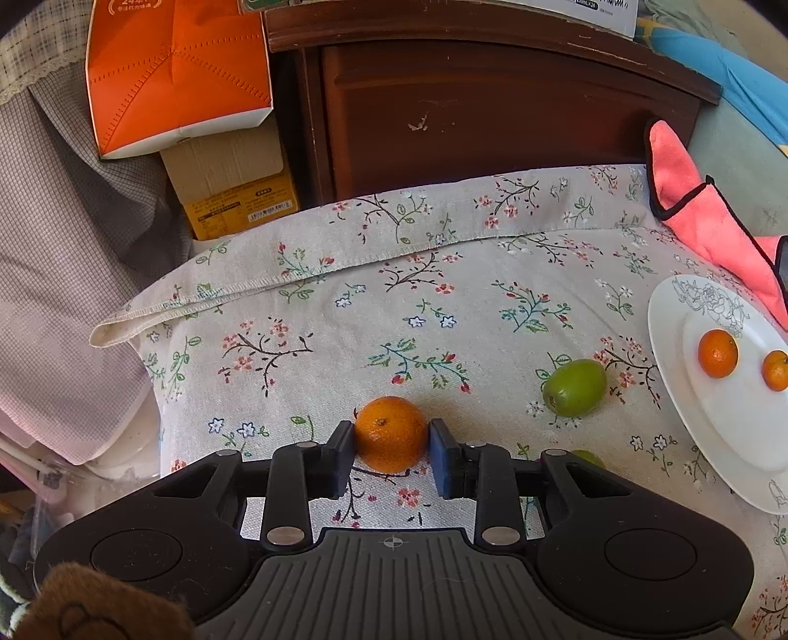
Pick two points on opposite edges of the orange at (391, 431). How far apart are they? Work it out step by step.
Physical size ~ 3.1 cm
Edges: (391, 396), (391, 473)
Size in pixels = 473 - 396 = 77 px
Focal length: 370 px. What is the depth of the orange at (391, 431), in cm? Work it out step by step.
Depth = focal length * physical size / size in pixels = 370 * 3.1 / 77 = 14.9 cm
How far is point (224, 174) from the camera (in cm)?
32.8
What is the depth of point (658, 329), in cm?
19.6
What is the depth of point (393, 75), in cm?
20.3
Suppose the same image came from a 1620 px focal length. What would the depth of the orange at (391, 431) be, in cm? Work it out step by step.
Depth = focal length * physical size / size in pixels = 1620 * 3.1 / 77 = 65.2 cm
